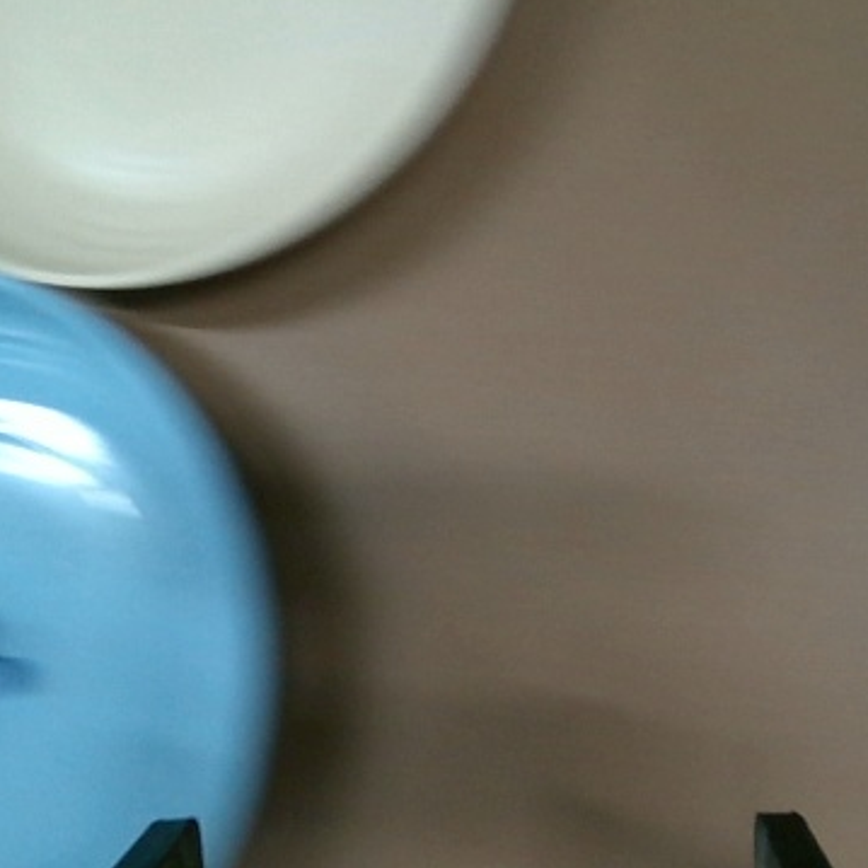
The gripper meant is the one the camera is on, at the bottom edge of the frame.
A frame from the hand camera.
Current distance from fingertips to the blue plate located at (22, 634), in meters?
Answer:
about 0.161 m
